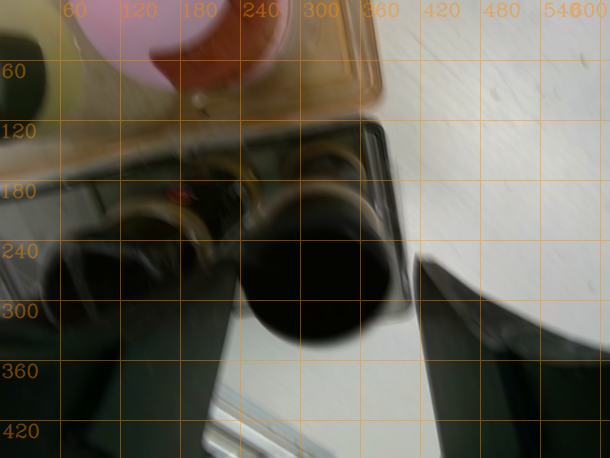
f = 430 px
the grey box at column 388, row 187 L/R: right
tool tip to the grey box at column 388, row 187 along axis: 26mm
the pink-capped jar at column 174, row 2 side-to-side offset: left 32mm
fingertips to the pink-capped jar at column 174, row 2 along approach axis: 16mm
